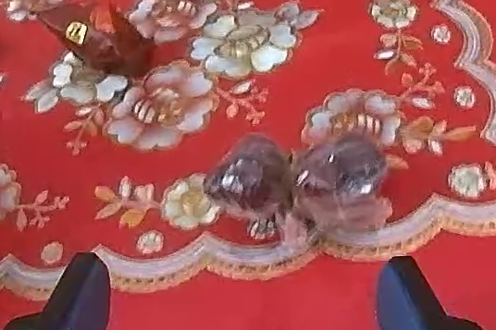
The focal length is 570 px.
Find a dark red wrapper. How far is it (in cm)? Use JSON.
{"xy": [104, 37], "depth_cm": 29.9}
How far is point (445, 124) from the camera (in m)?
0.262
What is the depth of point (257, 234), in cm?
24.9
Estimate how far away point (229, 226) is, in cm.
25.4
